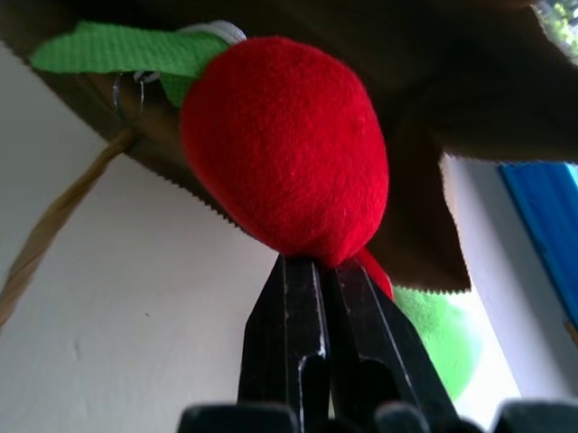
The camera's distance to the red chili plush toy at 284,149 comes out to 0.068 metres.
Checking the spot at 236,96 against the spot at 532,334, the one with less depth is the spot at 236,96.
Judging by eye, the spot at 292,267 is 0.075 metres from the camera.
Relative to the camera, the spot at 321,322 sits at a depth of 0.062 metres.
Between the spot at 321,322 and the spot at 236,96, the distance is 0.046 metres.
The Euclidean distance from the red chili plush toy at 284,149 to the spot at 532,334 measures 0.328 metres.
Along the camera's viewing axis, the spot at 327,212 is 0.073 metres out.
